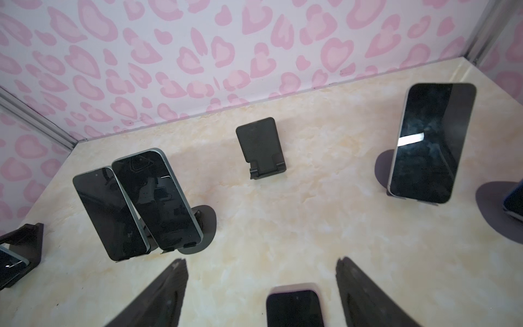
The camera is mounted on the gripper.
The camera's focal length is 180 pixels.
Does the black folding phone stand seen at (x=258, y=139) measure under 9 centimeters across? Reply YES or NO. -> YES.
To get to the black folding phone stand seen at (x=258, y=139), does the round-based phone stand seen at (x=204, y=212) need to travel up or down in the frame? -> up
